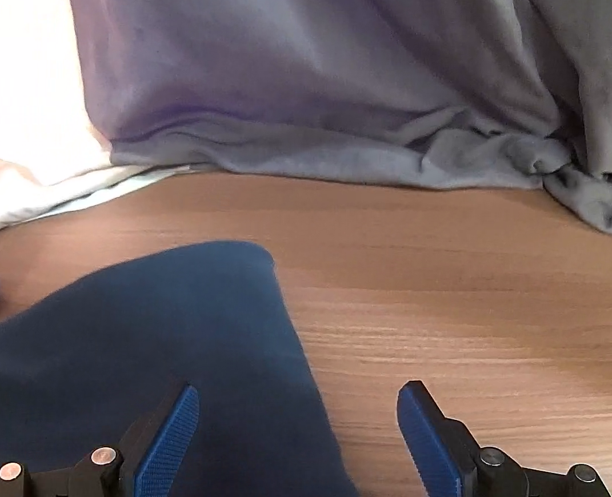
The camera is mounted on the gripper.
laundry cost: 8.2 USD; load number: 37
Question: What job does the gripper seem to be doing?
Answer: It seems to be handling or folding fabric, though it isn't holding anything clearly yet.

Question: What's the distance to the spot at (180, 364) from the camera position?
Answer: around 138 millimeters

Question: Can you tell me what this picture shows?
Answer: An open gripper with blue pads is over a wood-grain surface with a dark blue piece of fabric in front and grey and white cloth behind.

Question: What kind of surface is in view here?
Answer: A brown wood-grain surface

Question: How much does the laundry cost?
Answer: 8.2 USD

